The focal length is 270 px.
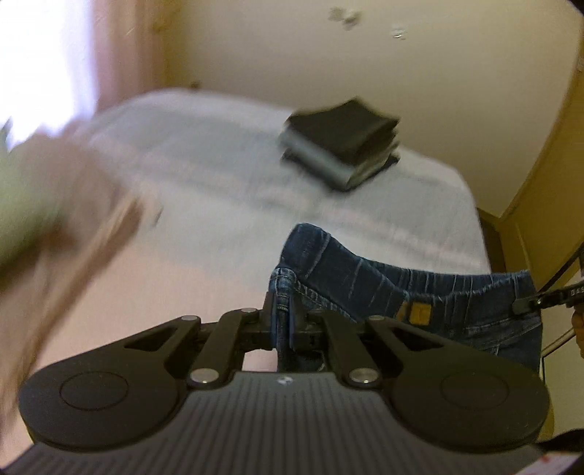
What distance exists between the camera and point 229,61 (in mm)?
1663

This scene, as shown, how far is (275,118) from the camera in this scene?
0.938 metres

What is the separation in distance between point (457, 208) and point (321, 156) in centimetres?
46.2

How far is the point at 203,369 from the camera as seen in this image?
0.064m

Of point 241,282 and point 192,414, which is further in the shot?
point 241,282

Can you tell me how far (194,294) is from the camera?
17.25 inches

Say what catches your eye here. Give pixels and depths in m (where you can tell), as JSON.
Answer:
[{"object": "bed", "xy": [219, 183], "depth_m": 0.647}, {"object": "jeans", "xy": [420, 292]}]

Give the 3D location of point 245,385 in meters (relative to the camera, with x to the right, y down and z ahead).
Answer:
(-0.011, 0.035, 0.060)

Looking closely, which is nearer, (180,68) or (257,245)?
(257,245)

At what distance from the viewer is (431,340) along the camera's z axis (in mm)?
77

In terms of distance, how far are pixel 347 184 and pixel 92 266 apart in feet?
2.001

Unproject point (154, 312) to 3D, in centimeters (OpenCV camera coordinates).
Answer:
(-22.7, 11.8, 40.2)

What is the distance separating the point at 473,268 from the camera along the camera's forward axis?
1.947ft

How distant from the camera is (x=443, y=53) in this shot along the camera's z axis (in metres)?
1.134

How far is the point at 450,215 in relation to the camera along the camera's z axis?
70.8 centimetres

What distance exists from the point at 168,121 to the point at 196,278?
705mm

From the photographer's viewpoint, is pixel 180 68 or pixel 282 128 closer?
pixel 282 128

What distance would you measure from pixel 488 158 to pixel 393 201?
4.472 ft
